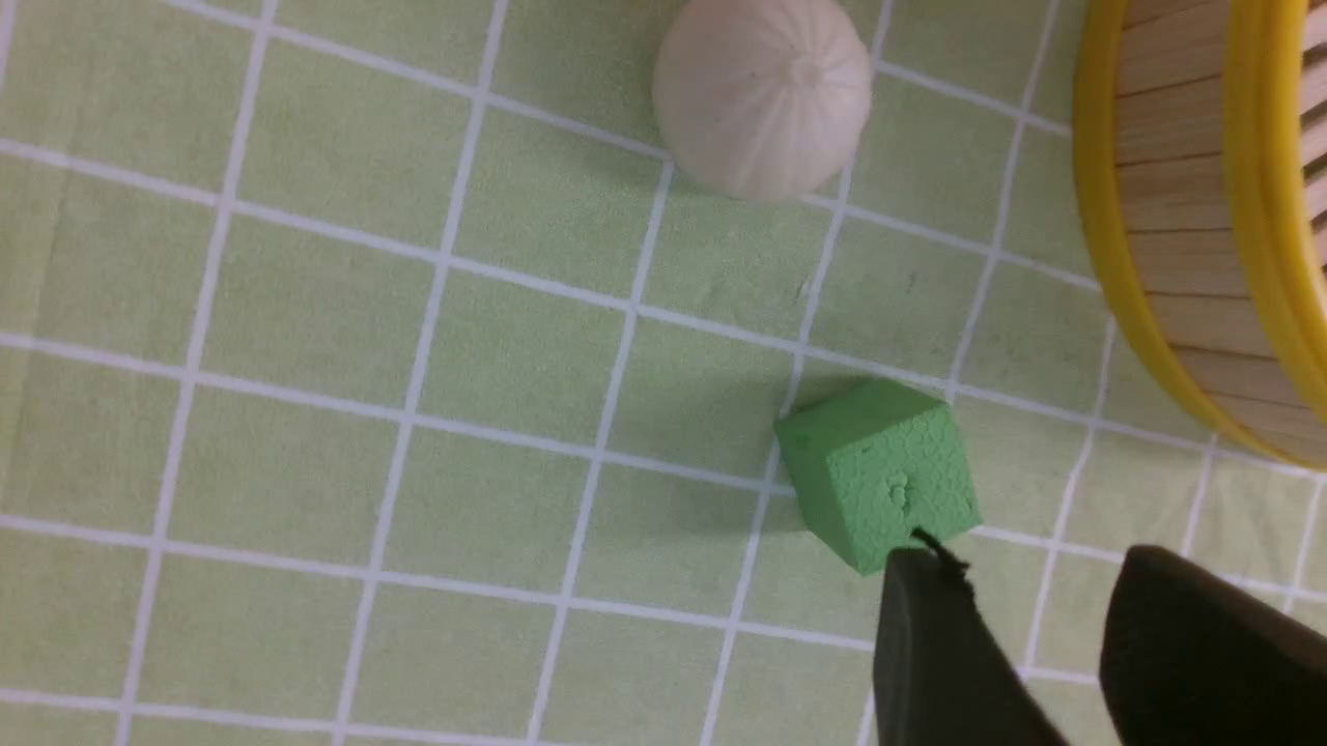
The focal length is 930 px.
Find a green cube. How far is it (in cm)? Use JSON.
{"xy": [873, 443], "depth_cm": 22.2}
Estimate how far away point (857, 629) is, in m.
0.266
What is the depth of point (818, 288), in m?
0.251
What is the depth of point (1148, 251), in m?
0.253
